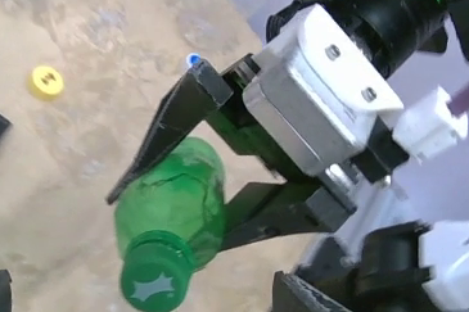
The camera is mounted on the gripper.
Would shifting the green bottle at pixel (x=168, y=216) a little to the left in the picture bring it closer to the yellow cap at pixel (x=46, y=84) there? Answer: yes
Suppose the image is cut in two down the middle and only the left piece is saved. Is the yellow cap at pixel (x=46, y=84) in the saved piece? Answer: yes
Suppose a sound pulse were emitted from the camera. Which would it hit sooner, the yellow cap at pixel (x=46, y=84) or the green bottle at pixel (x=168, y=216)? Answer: the green bottle
